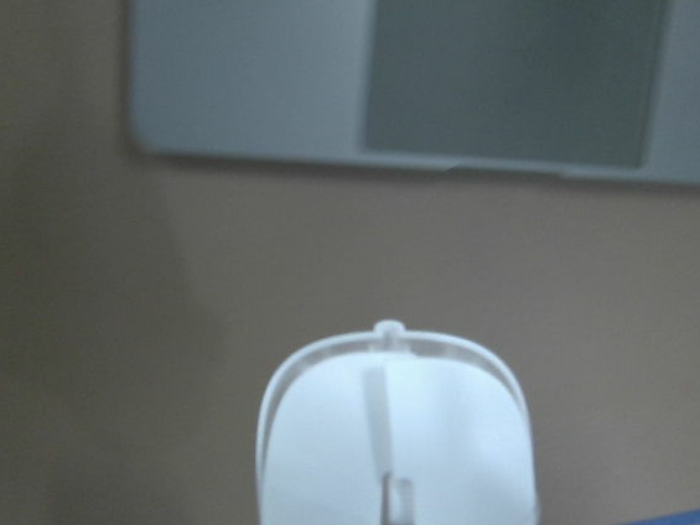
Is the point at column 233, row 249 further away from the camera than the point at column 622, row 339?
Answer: No.
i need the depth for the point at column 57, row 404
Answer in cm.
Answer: 22.4 centimetres.
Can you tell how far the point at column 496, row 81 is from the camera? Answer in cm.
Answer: 24.6 centimetres.
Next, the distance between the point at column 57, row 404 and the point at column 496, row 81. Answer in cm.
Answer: 22.2 centimetres.
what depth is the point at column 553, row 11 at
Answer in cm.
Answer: 24.7 centimetres.
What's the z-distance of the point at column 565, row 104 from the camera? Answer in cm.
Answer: 25.7 centimetres.
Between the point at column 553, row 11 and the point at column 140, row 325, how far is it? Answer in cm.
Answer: 21.6 centimetres.
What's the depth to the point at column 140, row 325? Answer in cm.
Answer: 22.8 centimetres.
